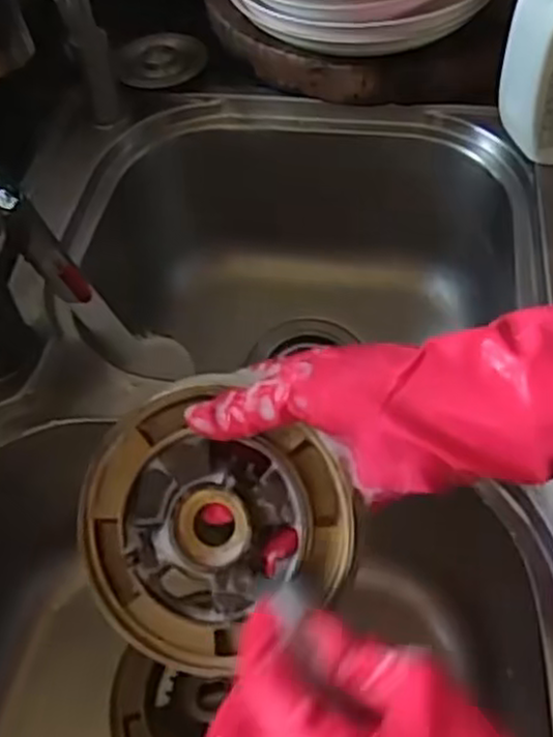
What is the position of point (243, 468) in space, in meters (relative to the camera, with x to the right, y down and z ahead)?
(-0.015, 0.046, 0.383)

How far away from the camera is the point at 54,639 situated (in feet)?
1.904

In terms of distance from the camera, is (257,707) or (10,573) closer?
(257,707)

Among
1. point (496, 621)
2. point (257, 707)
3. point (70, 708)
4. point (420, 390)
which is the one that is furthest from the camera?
point (70, 708)

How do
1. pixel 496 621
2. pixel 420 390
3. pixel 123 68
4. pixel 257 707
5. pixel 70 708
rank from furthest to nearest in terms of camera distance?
pixel 123 68, pixel 70 708, pixel 496 621, pixel 420 390, pixel 257 707

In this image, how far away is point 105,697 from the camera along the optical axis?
1.890 ft

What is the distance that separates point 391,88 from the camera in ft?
1.968

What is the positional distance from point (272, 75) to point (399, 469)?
410 millimetres

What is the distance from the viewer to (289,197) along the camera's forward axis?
0.685m

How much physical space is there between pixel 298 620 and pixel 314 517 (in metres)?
0.059

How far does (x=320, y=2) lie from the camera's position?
528 millimetres

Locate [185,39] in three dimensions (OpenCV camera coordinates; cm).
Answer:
(-8.1, -29.3, 66.2)

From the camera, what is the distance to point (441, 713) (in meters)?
0.290

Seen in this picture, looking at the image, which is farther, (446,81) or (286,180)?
(286,180)

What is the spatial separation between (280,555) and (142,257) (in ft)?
1.318

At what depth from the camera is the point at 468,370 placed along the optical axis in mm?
328

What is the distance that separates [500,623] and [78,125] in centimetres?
47.3

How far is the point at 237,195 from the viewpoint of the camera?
685 millimetres

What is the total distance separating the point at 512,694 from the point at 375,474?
19.6cm

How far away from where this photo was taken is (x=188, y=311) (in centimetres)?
74.2

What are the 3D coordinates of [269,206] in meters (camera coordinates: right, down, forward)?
(-0.006, -0.149, 0.696)

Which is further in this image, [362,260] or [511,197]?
[362,260]

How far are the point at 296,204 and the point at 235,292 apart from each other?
0.107 m
